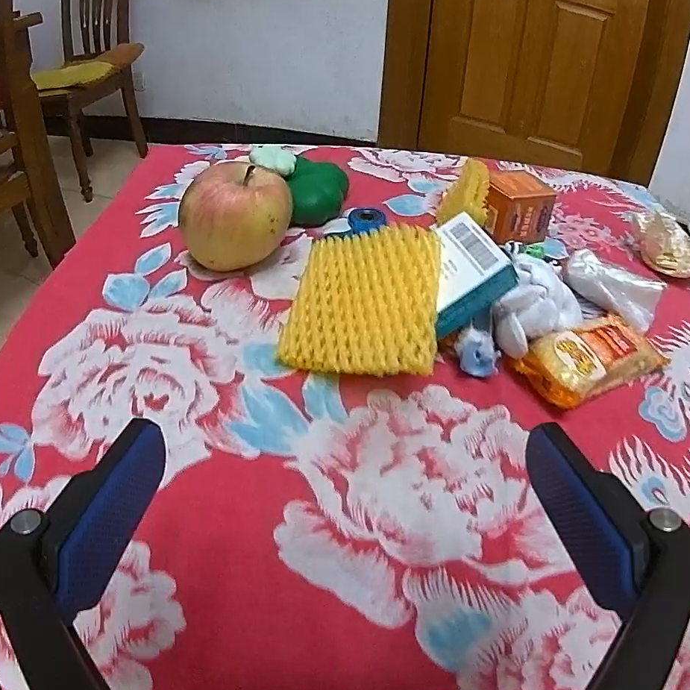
Q1. Splitting the image with a vertical line between the orange snack packet at (575, 365) and the apple, is the orange snack packet at (575, 365) in the left or right part?
A1. right

Q2. To slip past the apple without contact, should the gripper travel along the left or right part of the frame?
A2. right

Q3. A sideways reach starts at the green toy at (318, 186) and ends at the orange snack packet at (575, 365). Which image direction is that, left or right?
A3. right

Q4. Would a gripper starting at the right edge of the image have more or less risk of hitting the orange carton at (521, 200) than one at the left edge?
A4. more

